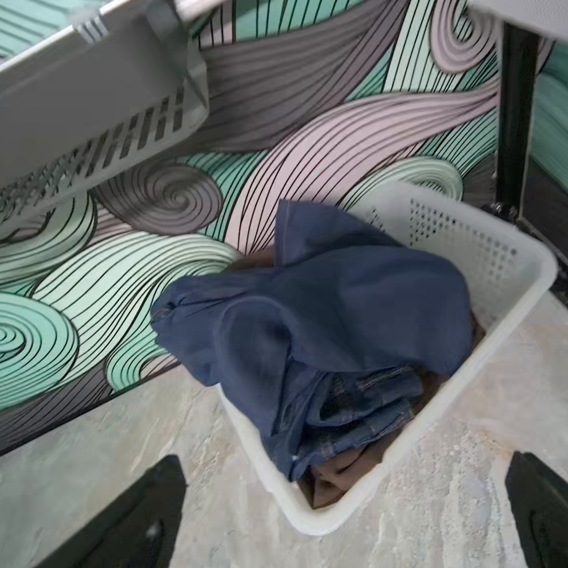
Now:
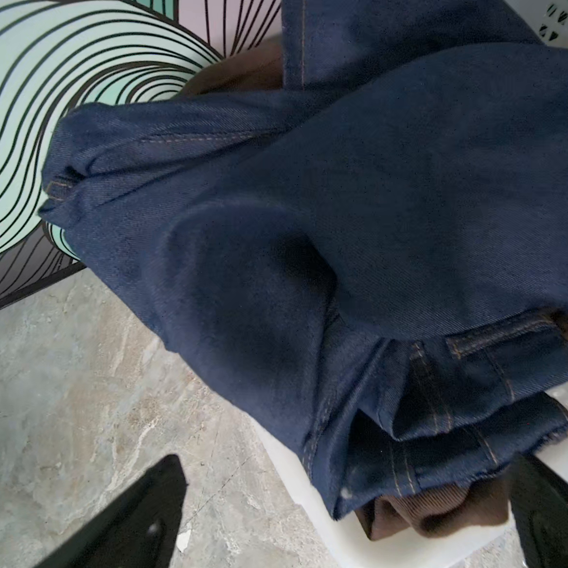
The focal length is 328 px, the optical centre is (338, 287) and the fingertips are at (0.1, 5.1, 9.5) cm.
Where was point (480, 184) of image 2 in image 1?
[359, 299]
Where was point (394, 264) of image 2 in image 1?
[322, 335]
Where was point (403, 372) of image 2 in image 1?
[327, 390]
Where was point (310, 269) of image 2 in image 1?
[277, 339]
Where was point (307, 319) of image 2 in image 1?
[275, 360]
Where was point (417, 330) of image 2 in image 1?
[335, 368]
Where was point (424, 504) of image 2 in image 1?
[338, 461]
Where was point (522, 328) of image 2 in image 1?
[395, 372]
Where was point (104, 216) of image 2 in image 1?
[183, 323]
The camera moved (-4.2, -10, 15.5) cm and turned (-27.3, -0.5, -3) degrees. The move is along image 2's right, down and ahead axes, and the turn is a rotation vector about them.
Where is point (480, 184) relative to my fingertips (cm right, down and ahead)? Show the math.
Same point in image 1: (359, 299)
Lens distortion: small
With the camera's turn undone = (359, 299) rotated by (27.3, 0.5, 3) degrees = (368, 134)
Shift in x = 368 - 480 = -112 px
Pixels from centre = 368 - 338 = 30 px
Depth = (focal length * move right - pixels from centre * move ahead) / shift = (328 * (-4.2) - 30 * 15.5) / (-112) = (-1377.6 - 465) / (-112) = -1842.6 / (-112) = 16.5 cm
Right of the camera ~ 7.1 cm
Down from the camera ~ -4.8 cm
Offset = (right, down, depth) - fingertips = (7.1, -4.8, 16.5) - (0.1, 5.1, 9.5) = (7.0, -9.9, 7.0) cm
Is that point where the fingertips would close? no
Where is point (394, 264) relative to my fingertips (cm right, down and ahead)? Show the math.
Same point in image 1: (322, 335)
Lens distortion: small, but non-square pixels can throw off triangulation
Depth by eye ~ 14.9 cm
Right of the camera = (x - centre x) * depth / focal length = (394 - 338) * 14.9 / 328 = 2.5 cm
Down from the camera = (y - centre y) * depth / focal length = (264 - 287) * 14.9 / 328 = -1.0 cm
Offset = (right, down, depth) - fingertips = (2.5, -1.0, 14.9) - (0.1, 5.1, 9.5) = (2.4, -6.1, 5.4) cm
Is that point where the fingertips would close? no
